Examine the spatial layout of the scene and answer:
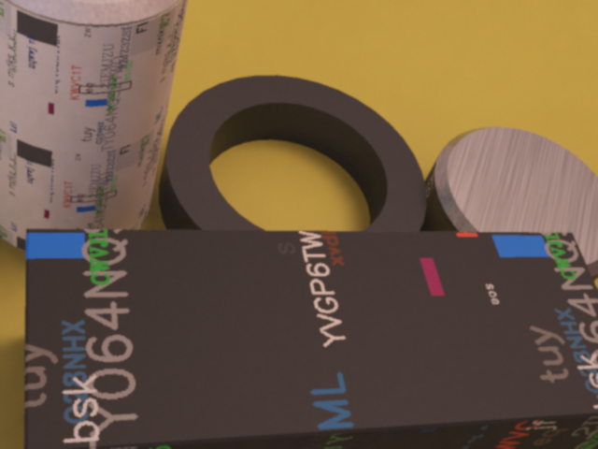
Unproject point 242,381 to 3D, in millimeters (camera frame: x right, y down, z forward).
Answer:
(-16, 44, 247)

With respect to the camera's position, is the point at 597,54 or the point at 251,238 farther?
the point at 597,54

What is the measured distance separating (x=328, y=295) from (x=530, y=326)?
0.226 feet

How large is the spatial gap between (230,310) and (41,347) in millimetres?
55

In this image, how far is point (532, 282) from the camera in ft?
0.976

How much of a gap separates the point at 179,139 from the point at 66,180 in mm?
70

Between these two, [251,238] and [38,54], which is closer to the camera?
[38,54]

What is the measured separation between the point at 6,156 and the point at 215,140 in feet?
0.329

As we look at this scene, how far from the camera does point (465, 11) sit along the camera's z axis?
1.647ft

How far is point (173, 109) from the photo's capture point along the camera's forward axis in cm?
39.5

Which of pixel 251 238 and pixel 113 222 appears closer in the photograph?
pixel 251 238

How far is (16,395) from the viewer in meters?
0.294

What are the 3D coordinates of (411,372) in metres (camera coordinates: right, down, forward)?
(0.034, 0.045, 0.263)

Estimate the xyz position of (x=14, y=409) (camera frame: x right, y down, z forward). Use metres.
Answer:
(-0.095, 0.062, 0.291)

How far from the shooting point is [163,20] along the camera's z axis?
0.840ft

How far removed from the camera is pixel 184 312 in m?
0.256

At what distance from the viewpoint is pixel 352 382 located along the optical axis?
255 millimetres

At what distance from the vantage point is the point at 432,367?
0.266m

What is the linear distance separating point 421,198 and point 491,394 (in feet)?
0.389

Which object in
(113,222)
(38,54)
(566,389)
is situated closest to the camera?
(38,54)

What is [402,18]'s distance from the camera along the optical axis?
0.483 meters

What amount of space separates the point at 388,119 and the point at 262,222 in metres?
0.099

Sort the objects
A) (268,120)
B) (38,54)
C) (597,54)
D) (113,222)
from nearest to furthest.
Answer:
(38,54) → (113,222) → (268,120) → (597,54)
